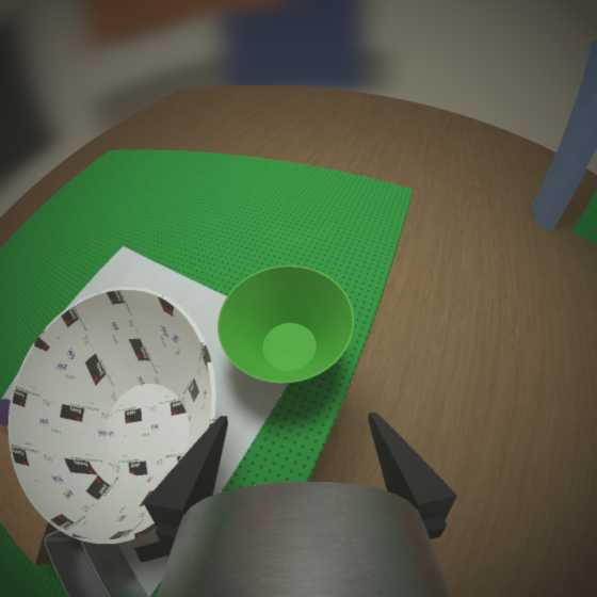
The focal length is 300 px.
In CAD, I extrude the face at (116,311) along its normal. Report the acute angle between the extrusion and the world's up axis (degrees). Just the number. 64
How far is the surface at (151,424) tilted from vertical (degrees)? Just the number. 90
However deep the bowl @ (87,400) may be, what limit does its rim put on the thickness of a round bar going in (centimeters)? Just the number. 22.6
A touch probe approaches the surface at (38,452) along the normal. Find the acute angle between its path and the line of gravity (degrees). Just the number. 63
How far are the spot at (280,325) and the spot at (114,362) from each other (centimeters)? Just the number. 20.2
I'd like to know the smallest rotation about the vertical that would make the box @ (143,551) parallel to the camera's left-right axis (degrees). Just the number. 29
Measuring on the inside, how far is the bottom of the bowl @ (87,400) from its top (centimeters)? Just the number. 10.2
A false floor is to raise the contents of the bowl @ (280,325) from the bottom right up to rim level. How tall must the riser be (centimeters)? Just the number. 6.2
